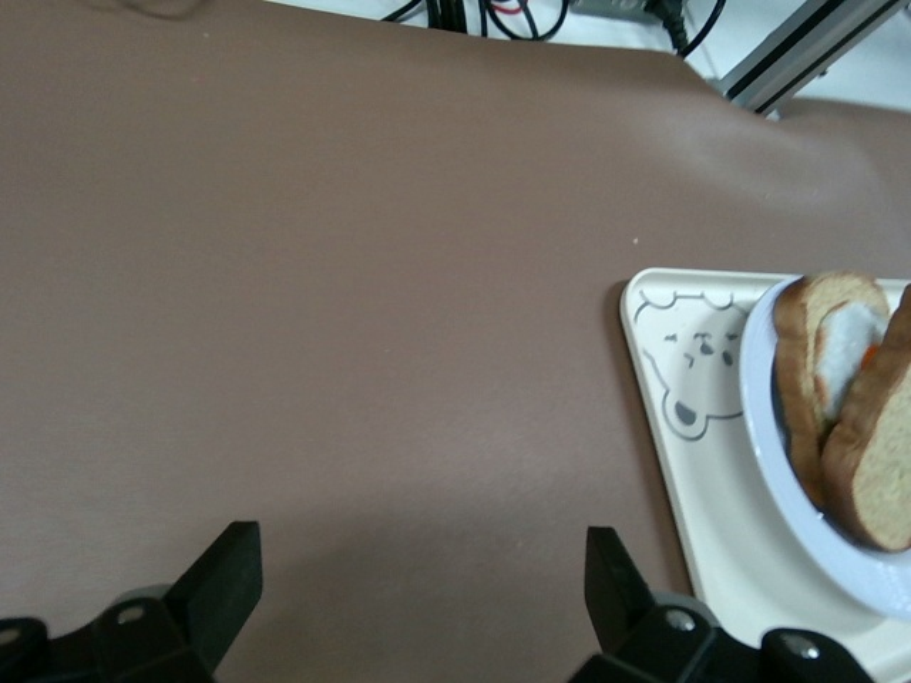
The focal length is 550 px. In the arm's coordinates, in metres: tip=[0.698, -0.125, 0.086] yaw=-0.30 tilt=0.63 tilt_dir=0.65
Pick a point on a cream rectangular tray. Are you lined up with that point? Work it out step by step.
Cream rectangular tray: pixel (755, 575)
Where the gripper would land, going straight down: (357, 567)
Error right in the image ≈ 0.236 m
Error up in the image ≈ -0.006 m
Image right, in the arm's axes = (cos(yaw), sin(yaw)) = (cos(-0.30), sin(-0.30)) = (0.955, -0.296)
Image up, in the arm's axes = (-sin(yaw), cos(yaw)) = (0.296, 0.955)
Move = error right × image right + error up × image up = 0.236 × (0.955, -0.296) + (-0.006) × (0.296, 0.955) = (0.224, -0.076) m
Goal = tip + move = (0.698, -0.125) + (0.224, -0.076) = (0.922, -0.201) m
Length of the move = √(0.224² + (-0.076)²) = 0.237 m
Lined up (within 0.02 m)? 0.237 ≥ 0.02, so no
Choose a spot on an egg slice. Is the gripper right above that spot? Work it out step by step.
Egg slice: pixel (851, 327)
Where the gripper would land, going straight down: (357, 567)
Error right in the image ≈ 0.298 m
Error up in the image ≈ 0.139 m
Image right, in the arm's axes = (cos(yaw), sin(yaw)) = (cos(-0.30), sin(-0.30)) = (0.955, -0.296)
Image up, in the arm's axes = (-sin(yaw), cos(yaw)) = (0.296, 0.955)
Move = error right × image right + error up × image up = 0.298 × (0.955, -0.296) + 0.139 × (0.296, 0.955) = (0.326, 0.045) m
Goal = tip + move = (0.698, -0.125) + (0.326, 0.045) = (1.024, -0.080) m
Length of the move = √(0.326² + 0.045²) = 0.329 m
Lined up (within 0.02 m)? 0.329 ≥ 0.02, so no
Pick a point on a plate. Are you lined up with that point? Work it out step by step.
Plate: pixel (874, 576)
Where the gripper would land, going straight down: (357, 567)
Error right in the image ≈ 0.311 m
Error up in the image ≈ -0.008 m
Image right, in the arm's axes = (cos(yaw), sin(yaw)) = (cos(-0.30), sin(-0.30)) = (0.955, -0.296)
Image up, in the arm's axes = (-sin(yaw), cos(yaw)) = (0.296, 0.955)
Move = error right × image right + error up × image up = 0.311 × (0.955, -0.296) + (-0.008) × (0.296, 0.955) = (0.295, -0.100) m
Goal = tip + move = (0.698, -0.125) + (0.295, -0.100) = (0.993, -0.225) m
Length of the move = √(0.295² + (-0.100)²) = 0.311 m
Lined up (within 0.02 m)? 0.311 ≥ 0.02, so no
